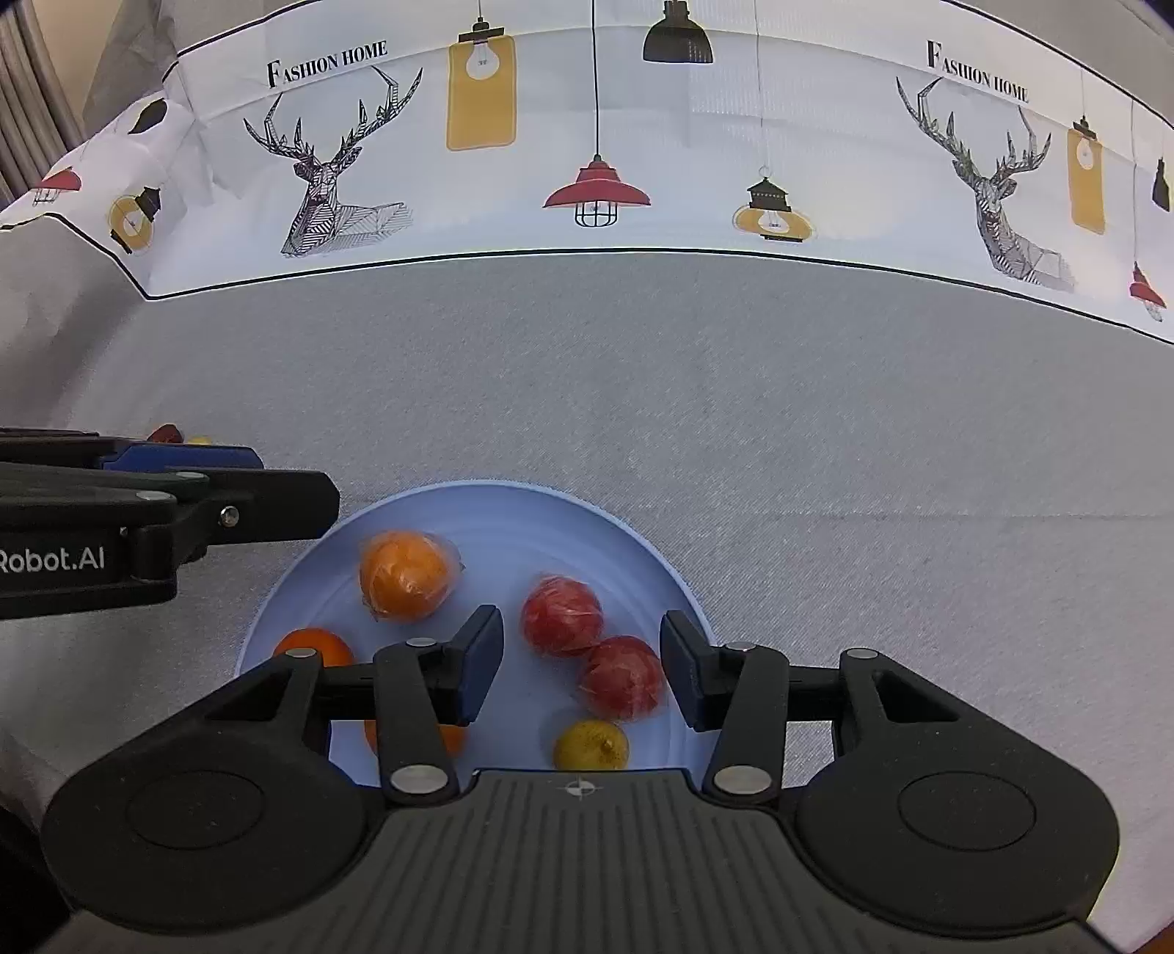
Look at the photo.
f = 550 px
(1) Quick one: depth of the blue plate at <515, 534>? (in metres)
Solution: Around 0.237 m
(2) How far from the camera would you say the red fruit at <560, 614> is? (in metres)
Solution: Around 0.203 m
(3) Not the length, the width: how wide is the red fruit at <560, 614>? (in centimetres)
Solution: Around 3.1 cm
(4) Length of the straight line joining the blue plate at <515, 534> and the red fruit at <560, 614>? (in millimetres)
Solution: Around 48 mm
